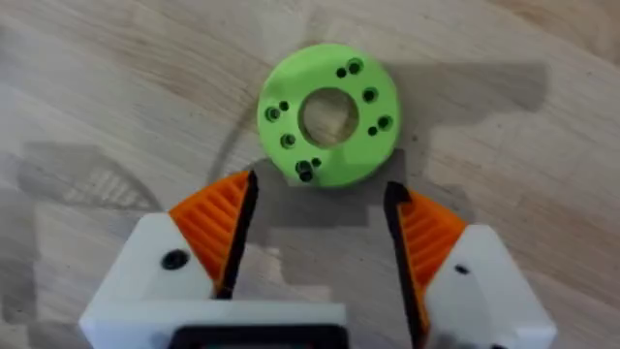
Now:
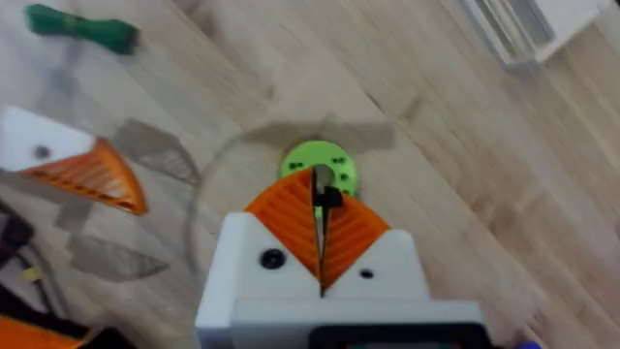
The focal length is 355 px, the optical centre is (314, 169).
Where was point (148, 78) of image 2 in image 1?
[22, 73]
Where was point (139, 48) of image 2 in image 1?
out of view
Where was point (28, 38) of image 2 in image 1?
out of view
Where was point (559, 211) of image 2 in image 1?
out of view
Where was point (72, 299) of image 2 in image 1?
out of view
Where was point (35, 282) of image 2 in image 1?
out of view
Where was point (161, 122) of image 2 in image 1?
[68, 133]
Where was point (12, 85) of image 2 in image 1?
out of view
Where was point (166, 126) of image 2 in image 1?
[76, 136]
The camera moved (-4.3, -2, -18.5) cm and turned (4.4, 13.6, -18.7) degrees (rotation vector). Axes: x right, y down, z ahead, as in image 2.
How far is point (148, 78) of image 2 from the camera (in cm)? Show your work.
Match in image 1: (22, 73)
Lens distortion: small
With the camera's turn undone = (22, 73) rotated by (-4.4, -13.6, 18.7) degrees = (-83, -42)
Parallax in x = -83 - 148 = -231 px
Pixels from centre = -83 - 314 = -397 px
Depth = (focal length * move right - pixels from centre * move ahead) / parallax = (355 * (-4.3) - (-397) * (-18.5)) / (-231) = (-1526.5 - 7344.5) / (-231) = -8871 / (-231) = 38.4 cm
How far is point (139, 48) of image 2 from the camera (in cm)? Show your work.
Match in image 1: out of view, so can't triangulate
Estimated depth ≈ 38.0 cm
